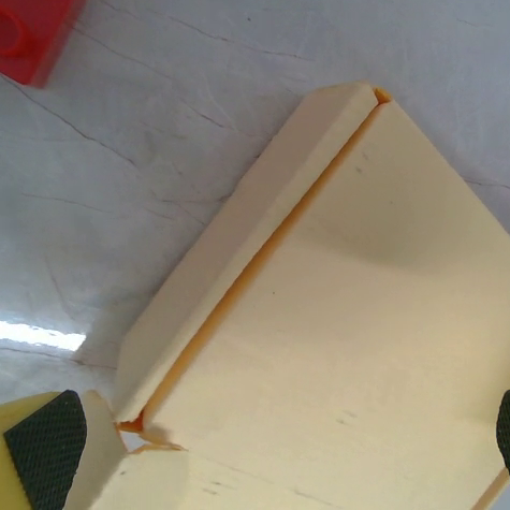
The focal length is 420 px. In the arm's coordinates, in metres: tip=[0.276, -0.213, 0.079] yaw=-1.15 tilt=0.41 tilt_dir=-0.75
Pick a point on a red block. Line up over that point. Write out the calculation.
Red block: pixel (16, 32)
Spot straight below the gripper: (266, 377)
Offset right in the image ≈ -0.046 m
Offset up in the image ≈ 0.080 m
Image right, in the arm's axes = (cos(yaw), sin(yaw)) = (cos(-1.15), sin(-1.15)) = (0.408, -0.913)
Image up, in the arm's axes = (-sin(yaw), cos(yaw)) = (0.913, 0.408)
Move = offset right × image right + offset up × image up = -0.046 × (0.408, -0.913) + 0.080 × (0.913, 0.408) = (0.054, 0.075) m
Goal = tip + move = (0.276, -0.213) + (0.054, 0.075) = (0.330, -0.138) m
Length of the move = √(0.054² + 0.075²) = 0.092 m
Lined up already (within 0.02 m)? 0.092 ≥ 0.02, so no
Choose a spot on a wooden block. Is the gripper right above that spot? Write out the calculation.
Wooden block: pixel (346, 376)
Spot straight below the gripper: (266, 377)
Offset right in the image ≈ 0.023 m
Offset up in the image ≈ -0.007 m
Image right, in the arm's axes = (cos(yaw), sin(yaw)) = (cos(-1.15), sin(-1.15)) = (0.408, -0.913)
Image up, in the arm's axes = (-sin(yaw), cos(yaw)) = (0.913, 0.408)
Move = offset right × image right + offset up × image up = 0.023 × (0.408, -0.913) + (-0.007) × (0.913, 0.408) = (0.003, -0.024) m
Goal = tip + move = (0.276, -0.213) + (0.003, -0.024) = (0.279, -0.237) m
Length of the move = √(0.003² + (-0.024)²) = 0.024 m
Lined up (within 0.02 m)? 0.024 ≥ 0.02, so no
